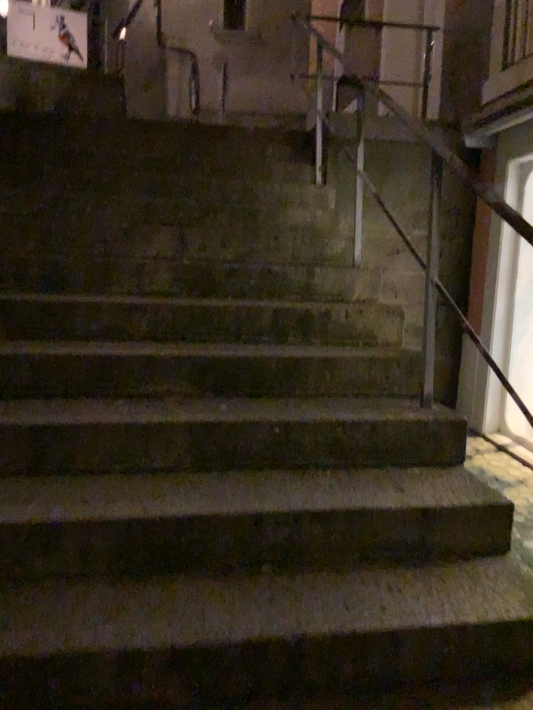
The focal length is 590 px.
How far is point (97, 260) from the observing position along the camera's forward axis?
9.38 feet

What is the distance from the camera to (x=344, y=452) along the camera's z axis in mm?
1960

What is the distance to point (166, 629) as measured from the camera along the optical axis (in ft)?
4.57

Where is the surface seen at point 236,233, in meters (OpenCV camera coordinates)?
(-0.16, -0.64, 3.30)

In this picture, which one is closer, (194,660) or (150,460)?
(194,660)

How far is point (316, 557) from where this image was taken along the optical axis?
166cm

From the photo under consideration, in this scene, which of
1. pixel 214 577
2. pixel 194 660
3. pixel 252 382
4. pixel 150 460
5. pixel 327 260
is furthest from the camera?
pixel 327 260

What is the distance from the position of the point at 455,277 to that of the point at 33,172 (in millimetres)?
2866

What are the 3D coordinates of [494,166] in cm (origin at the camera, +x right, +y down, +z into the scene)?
(148, -117, 381)

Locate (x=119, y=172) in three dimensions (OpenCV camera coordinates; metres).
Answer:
(-0.95, -1.14, 3.84)

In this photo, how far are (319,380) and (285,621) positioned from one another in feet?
3.45

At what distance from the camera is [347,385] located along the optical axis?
92.0 inches

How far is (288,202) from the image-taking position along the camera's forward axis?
3.71 metres

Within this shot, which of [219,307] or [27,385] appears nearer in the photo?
[27,385]

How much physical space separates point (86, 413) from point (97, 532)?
53 cm

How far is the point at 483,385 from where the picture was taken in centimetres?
399

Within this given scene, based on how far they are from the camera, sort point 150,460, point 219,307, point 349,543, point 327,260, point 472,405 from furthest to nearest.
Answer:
point 472,405 → point 327,260 → point 219,307 → point 150,460 → point 349,543

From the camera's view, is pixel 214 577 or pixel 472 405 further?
pixel 472 405

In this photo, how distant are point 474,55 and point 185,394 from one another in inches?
141

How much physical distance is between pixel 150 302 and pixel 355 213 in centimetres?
116

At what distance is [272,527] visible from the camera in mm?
1654

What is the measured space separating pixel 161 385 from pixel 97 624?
0.95 metres

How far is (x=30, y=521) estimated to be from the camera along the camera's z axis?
1566mm
